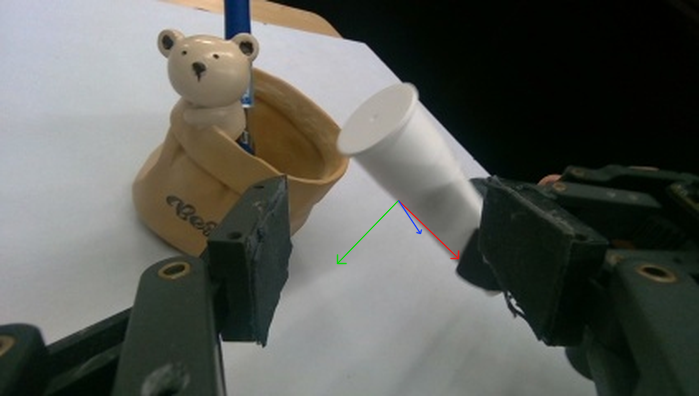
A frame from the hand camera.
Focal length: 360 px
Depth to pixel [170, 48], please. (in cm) 12.8
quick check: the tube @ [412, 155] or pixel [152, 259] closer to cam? tube @ [412, 155]
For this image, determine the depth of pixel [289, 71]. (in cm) 36.7
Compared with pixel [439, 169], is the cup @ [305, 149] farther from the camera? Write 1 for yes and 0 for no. 1
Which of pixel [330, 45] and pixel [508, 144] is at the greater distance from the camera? pixel [508, 144]
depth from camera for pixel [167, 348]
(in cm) 5.0
